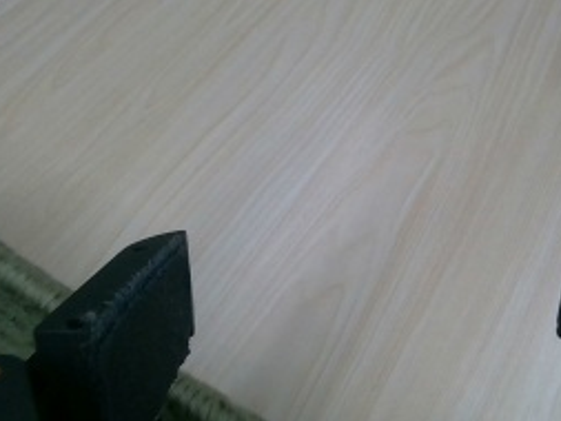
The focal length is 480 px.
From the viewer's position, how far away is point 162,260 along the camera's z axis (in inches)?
3.39

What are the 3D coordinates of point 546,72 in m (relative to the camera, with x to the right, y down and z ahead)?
(0.203, -0.106, 0.349)

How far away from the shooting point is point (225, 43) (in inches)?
14.98

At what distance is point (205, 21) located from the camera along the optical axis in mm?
394

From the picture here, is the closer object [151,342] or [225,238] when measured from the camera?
[151,342]

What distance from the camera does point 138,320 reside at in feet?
0.251

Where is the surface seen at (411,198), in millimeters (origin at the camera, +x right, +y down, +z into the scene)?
(84, -8, 303)

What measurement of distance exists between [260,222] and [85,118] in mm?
151

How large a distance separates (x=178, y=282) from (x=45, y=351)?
0.028 meters

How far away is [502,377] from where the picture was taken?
24.7 cm

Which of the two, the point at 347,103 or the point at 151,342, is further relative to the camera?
the point at 347,103

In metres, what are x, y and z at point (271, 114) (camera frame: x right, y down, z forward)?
(-0.005, -0.067, 0.343)

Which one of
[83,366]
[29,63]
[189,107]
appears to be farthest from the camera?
[29,63]

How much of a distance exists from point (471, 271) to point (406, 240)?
0.140ft

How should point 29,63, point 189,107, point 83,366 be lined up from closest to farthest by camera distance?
point 83,366, point 189,107, point 29,63

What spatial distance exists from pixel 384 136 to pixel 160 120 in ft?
0.509

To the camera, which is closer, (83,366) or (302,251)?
(83,366)

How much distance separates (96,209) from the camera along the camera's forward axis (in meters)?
0.317

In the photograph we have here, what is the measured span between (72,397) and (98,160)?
11.38 inches

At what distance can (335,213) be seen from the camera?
301mm

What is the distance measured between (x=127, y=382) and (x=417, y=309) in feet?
0.731

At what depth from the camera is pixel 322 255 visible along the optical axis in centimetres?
28.8

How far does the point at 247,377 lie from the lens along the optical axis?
260 millimetres
